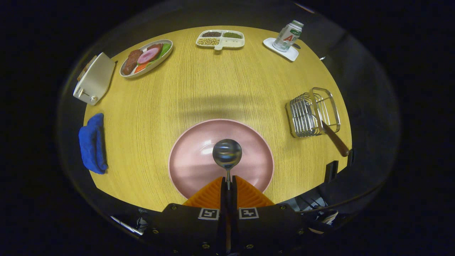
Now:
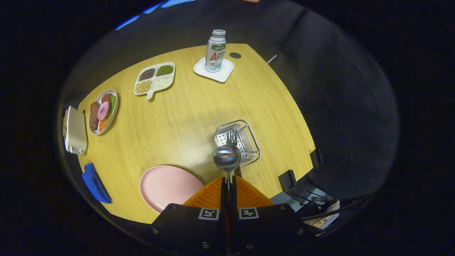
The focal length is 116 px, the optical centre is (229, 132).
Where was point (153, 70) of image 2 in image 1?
[218, 33]
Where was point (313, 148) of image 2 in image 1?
[350, 147]
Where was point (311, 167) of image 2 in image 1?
[346, 165]
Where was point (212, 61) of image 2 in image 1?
[285, 41]
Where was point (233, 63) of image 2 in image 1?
[297, 50]
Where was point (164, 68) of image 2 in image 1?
[231, 34]
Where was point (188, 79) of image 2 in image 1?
[258, 49]
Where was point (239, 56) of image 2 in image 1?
[299, 47]
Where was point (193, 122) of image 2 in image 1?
[266, 83]
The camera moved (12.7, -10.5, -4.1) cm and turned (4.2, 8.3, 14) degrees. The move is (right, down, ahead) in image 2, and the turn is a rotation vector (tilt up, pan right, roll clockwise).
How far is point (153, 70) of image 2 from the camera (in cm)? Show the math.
Same point in image 1: (218, 33)
Lens distortion: too large to triangulate
Estimated depth ≈ 33.9 cm
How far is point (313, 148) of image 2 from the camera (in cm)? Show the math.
Same point in image 1: (350, 147)
Lens distortion: too large to triangulate
Estimated depth ≈ 40.2 cm
